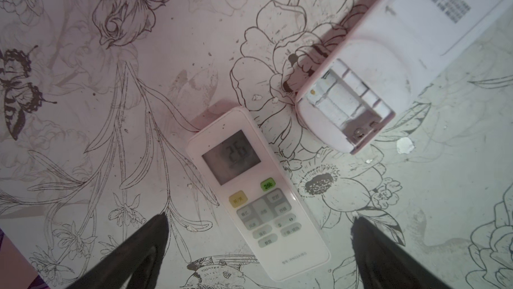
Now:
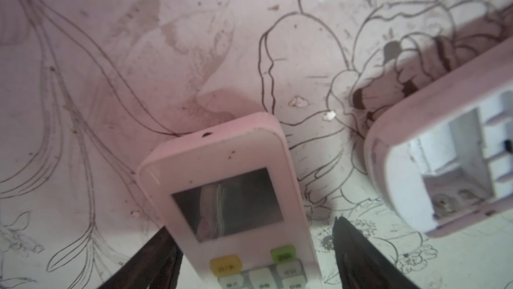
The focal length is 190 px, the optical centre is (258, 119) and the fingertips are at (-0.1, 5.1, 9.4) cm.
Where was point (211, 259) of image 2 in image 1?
[229, 196]
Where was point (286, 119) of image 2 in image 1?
[253, 108]
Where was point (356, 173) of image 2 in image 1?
[305, 131]
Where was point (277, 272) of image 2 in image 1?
[268, 199]
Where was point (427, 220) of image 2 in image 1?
[346, 143]
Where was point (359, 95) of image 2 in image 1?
[286, 85]
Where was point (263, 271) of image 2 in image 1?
[260, 201]
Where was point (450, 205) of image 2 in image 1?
[361, 132]
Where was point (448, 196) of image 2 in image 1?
[362, 128]
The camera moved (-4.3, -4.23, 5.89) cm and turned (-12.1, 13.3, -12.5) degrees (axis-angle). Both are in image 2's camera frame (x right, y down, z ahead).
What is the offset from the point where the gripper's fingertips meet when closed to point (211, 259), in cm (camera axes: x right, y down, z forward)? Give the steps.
In image 1: (229, 196)
Lens distortion: small
Corrected for the turn = (229, 196) rotated by (12.1, -13.3, 12.5) degrees = (172, 143)
Shift in y = 143 - 259 = -116 px
Pixels from centre = 143 - 119 = 24 px
Depth = (focal length * move down - pixels from centre * move ahead) / shift = (190 * (-4.23) - 24 * 5.89) / (-116) = (-803.7 - 141.36) / (-116) = -945.06 / (-116) = 8.1 cm
Right of the camera ≈ -2.0 cm
Down from the camera ≈ 5.6 cm
Offset = (right, down, depth) - fingertips = (-2.0, 5.6, 8.1) - (-0.1, 5.1, 9.4) = (-1.9, 0.5, -1.3) cm
Between the fingers? yes
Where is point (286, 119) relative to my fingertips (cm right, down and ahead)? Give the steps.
In image 1: (253, 108)
Lens distortion: small
Corrected for the turn = (253, 108) rotated by (12.1, -13.3, 12.5) degrees = (214, 60)
Shift in x = 214 - 286 = -72 px
Pixels from centre = 214 - 258 = -44 px
Depth = (focal length * move right - pixels from centre * move ahead) / shift = (190 * (-4.3) - (-44) * 5.89) / (-72) = (-817 - (-259.16)) / (-72) = -557.84 / (-72) = 7.7 cm
Right of the camera = (x - centre x) * depth / focal length = (286 - 258) * 7.7 / 190 = 1.1 cm
Down from the camera = (y - centre y) * depth / focal length = (119 - 119) * 7.7 / 190 = 0.0 cm
Offset = (right, down, depth) - fingertips = (1.1, 0.0, 7.7) - (-0.1, 5.1, 9.4) = (1.2, -5.1, -1.7) cm
Between the fingers? no
